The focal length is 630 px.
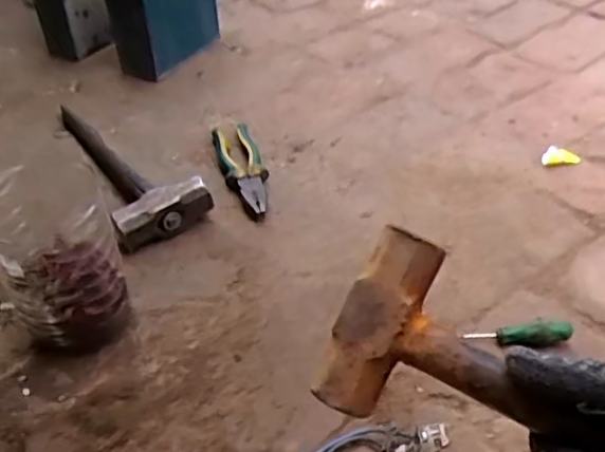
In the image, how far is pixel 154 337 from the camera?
0.605 m

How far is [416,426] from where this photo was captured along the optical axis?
20.87 inches

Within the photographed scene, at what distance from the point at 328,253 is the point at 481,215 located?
0.194 meters

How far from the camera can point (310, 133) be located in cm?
87.4

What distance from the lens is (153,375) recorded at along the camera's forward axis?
1.894 feet

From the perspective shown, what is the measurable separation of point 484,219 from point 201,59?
0.538 metres

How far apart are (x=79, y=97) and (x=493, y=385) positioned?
86.1 cm

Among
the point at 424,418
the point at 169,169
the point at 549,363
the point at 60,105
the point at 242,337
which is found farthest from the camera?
the point at 60,105

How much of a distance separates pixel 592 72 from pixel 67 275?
870 mm

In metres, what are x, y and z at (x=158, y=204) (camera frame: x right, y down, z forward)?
(-0.158, -0.024, 0.689)

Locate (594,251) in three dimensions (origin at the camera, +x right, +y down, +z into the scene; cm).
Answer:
(32.3, 2.9, 69.6)

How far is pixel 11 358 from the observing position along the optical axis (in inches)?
23.27

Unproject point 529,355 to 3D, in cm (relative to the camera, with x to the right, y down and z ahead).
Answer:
(10.7, 6.1, 29.6)

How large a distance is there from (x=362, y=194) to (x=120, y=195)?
0.298 meters

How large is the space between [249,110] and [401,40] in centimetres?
35.4

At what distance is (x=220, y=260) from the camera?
687 millimetres

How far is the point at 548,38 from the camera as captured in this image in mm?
1106

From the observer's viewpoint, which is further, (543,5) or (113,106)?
(543,5)

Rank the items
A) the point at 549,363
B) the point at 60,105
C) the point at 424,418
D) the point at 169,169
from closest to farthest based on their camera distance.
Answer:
the point at 549,363 < the point at 424,418 < the point at 169,169 < the point at 60,105

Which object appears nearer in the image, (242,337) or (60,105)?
(242,337)

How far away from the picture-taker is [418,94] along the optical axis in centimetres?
96.2

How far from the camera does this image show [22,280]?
1.740 ft

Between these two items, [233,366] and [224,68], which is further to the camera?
[224,68]
